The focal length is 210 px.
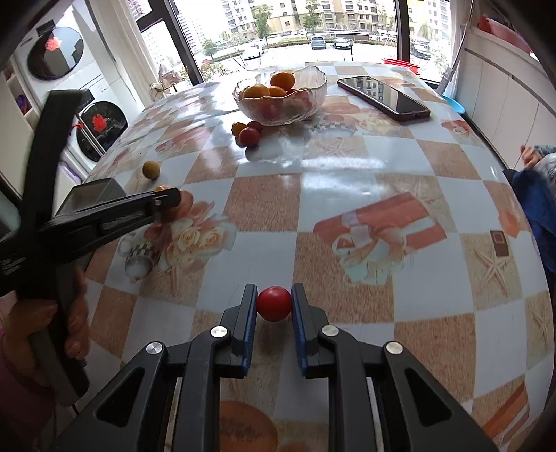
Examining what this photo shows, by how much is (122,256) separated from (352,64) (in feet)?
1.858

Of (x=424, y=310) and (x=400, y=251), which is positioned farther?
(x=400, y=251)

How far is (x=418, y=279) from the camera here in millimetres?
114

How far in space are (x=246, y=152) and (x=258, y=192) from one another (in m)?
0.066

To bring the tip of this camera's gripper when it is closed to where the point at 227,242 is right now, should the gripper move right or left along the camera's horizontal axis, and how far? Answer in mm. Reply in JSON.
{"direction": "left", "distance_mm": 36}

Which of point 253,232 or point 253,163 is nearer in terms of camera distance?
point 253,232

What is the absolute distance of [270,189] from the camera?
0.593 feet

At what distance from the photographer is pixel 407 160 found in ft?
0.548

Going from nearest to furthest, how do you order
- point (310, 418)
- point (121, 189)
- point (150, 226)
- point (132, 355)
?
point (310, 418) → point (132, 355) → point (150, 226) → point (121, 189)

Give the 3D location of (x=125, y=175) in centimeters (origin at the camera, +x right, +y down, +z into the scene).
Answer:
(-24.4, -10.5, 28.1)

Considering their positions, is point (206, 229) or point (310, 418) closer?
point (310, 418)

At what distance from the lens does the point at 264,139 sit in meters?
0.226

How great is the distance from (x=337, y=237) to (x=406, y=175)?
3.71 inches

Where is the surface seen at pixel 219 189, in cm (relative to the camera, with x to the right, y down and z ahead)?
(-5.1, -4.7, 19.6)

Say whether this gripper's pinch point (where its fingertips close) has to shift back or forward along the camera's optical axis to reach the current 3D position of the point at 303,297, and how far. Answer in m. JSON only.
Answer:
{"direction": "back", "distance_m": 0.030}

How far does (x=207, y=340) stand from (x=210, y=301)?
7.3cm

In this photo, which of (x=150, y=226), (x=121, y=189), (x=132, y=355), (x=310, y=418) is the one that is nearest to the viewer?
(x=310, y=418)

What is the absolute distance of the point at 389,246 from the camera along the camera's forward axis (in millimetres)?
131

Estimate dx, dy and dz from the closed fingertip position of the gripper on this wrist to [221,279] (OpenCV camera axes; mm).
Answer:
(-37, -8, 17)

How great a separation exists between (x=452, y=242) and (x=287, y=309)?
132 millimetres

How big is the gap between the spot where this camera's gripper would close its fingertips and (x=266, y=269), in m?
0.022

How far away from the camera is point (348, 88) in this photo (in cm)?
26.0

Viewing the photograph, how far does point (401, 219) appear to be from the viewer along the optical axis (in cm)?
13.8

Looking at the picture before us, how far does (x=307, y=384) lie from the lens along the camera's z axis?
3.91 inches

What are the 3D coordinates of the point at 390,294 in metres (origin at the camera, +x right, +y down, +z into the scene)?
(0.072, 0.034, 0.115)

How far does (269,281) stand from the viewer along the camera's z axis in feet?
0.451

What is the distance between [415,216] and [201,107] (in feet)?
1.330
